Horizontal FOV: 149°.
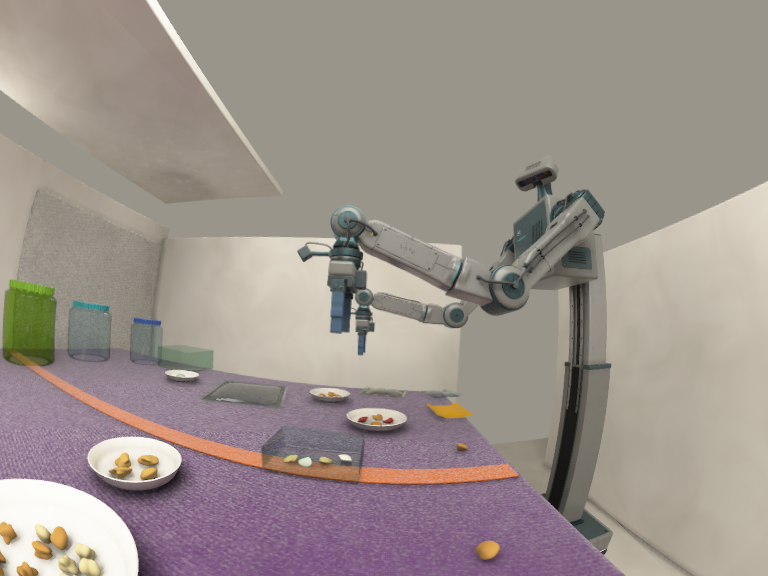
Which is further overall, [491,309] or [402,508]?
[491,309]

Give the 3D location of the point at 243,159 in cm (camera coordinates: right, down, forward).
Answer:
(-83.5, -76.4, 150.3)

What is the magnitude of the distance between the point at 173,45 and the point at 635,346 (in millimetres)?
2397

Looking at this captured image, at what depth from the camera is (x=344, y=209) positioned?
0.57m

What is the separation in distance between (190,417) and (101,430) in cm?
26.2

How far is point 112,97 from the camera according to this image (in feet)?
2.44

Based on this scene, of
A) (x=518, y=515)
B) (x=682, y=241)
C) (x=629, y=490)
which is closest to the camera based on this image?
(x=518, y=515)

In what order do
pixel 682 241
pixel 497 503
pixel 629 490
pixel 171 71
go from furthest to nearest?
pixel 629 490
pixel 682 241
pixel 171 71
pixel 497 503

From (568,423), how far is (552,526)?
762 millimetres

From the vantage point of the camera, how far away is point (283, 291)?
6.076 ft

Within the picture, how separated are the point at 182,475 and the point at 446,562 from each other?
0.42 meters

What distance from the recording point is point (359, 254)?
22.68 inches

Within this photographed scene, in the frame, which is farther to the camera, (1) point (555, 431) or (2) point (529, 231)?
(1) point (555, 431)

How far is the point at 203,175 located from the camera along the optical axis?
5.399 ft

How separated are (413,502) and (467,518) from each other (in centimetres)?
9.2

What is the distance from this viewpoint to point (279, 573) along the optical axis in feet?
0.64

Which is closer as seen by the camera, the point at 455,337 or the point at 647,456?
the point at 647,456

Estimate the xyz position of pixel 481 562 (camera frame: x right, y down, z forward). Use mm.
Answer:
(114, 320, 225)

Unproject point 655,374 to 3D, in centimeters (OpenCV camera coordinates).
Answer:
(126.0, 40.2, 91.6)

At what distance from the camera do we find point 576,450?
77.4cm

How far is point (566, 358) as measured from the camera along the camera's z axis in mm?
1730

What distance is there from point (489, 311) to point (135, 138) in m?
1.94

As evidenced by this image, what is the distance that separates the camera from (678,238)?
0.82 m
